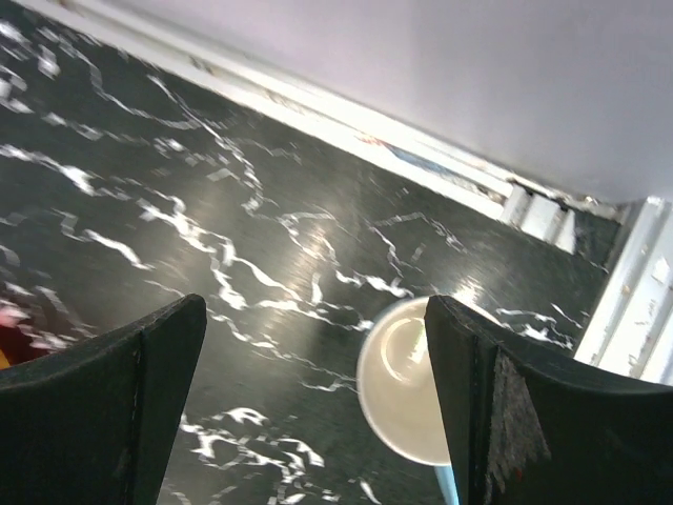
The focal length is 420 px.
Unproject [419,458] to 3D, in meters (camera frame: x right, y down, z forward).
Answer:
(0.040, 0.098, 0.201)

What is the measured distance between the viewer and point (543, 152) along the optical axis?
298 mm

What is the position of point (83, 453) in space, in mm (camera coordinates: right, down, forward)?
(-46, 36, 75)

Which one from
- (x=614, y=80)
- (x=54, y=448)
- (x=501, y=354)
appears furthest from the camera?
(x=614, y=80)

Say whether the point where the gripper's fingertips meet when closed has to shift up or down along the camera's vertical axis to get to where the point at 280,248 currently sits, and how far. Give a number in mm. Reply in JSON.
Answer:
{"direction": "up", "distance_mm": 23}

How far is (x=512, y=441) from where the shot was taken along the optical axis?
80mm

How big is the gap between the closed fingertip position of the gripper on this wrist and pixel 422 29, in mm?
162

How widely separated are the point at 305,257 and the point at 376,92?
13.7cm

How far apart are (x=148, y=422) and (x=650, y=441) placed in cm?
10.1

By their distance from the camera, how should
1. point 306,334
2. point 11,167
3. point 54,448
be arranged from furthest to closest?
point 11,167 → point 306,334 → point 54,448

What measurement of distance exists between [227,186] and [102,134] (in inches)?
4.53

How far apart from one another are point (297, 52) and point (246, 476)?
322 millimetres

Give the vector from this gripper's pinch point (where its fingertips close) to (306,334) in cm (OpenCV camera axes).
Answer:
(-1.5, 4.2, 16.3)

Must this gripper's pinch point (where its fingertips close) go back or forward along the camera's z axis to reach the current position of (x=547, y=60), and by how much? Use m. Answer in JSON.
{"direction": "forward", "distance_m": 0.051}

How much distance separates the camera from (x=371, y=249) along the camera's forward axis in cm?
31.4

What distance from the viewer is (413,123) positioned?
34.1cm

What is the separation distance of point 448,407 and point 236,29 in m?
0.32

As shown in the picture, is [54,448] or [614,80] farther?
[614,80]

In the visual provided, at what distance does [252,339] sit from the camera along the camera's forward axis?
31.5cm

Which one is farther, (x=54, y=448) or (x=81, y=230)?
(x=81, y=230)

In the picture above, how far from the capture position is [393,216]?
0.32 metres

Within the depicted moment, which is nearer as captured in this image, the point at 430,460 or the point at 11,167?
the point at 430,460

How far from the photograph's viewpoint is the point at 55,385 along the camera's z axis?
6.8 centimetres

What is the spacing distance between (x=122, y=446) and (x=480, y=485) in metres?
0.08

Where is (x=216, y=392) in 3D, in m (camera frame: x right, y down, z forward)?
(-0.092, 0.104, 0.313)

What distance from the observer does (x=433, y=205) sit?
0.31 metres

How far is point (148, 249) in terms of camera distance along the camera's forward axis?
32.5 cm
